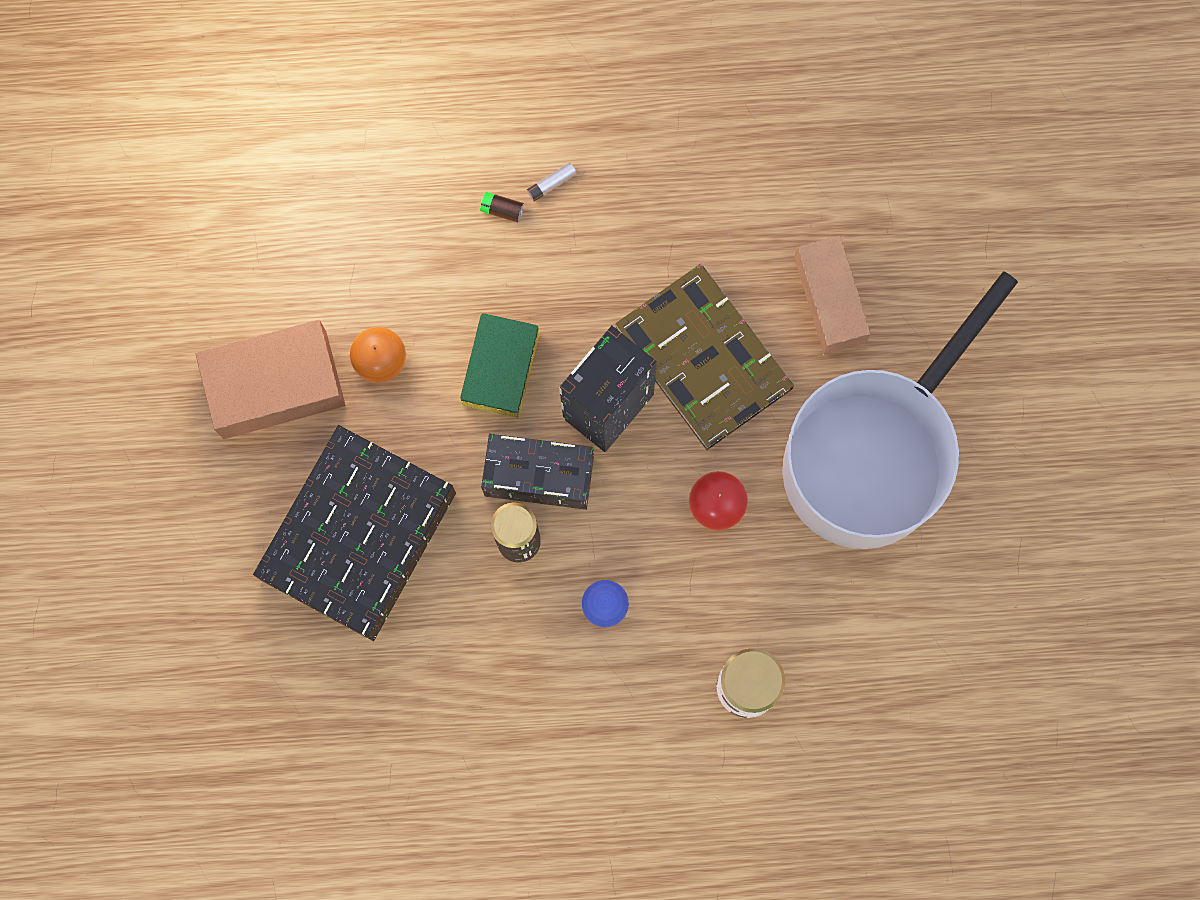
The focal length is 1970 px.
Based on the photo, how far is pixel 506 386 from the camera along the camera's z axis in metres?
2.407

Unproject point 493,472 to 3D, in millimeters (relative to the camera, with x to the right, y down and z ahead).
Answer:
(-127, 27, 2354)

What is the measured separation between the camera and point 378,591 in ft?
7.666

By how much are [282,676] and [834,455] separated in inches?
28.47

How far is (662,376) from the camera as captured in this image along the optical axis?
7.947ft

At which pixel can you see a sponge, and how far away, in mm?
(500, 365), 2412 mm

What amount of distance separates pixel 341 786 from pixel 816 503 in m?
0.667

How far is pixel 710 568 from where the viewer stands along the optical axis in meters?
2.399

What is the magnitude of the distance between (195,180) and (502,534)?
0.635 meters

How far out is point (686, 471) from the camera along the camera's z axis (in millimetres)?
2422

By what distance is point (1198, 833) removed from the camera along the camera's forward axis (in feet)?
7.657

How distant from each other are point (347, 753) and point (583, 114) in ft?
2.798

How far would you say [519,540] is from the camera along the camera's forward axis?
2.272m

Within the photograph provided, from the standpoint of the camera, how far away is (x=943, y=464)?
7.822 ft

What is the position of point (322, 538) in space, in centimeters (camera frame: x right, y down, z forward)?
(-33.1, 10.5, 234.9)
